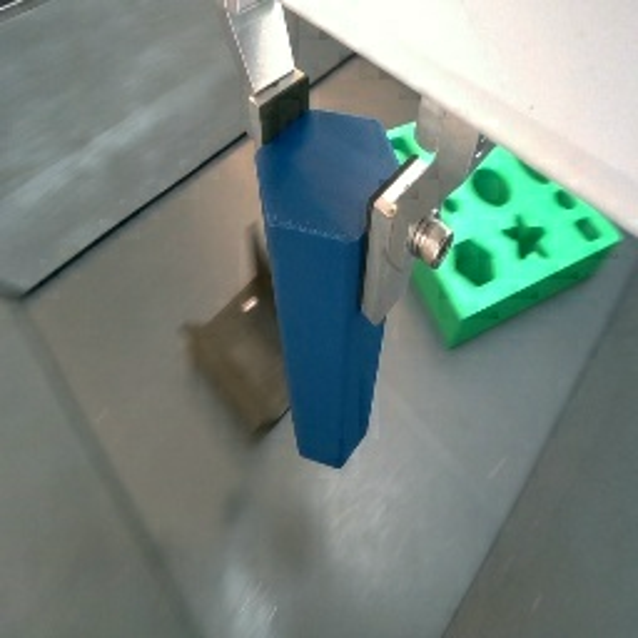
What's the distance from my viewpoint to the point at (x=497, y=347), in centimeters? 44.7 centimeters.
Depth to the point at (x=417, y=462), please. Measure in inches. 15.3 inches.
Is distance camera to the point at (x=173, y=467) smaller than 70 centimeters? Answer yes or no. Yes.
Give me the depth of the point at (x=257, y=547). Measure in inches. 13.9 inches.
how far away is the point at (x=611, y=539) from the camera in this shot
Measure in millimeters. 303 millimeters.
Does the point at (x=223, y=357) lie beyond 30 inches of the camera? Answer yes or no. No.
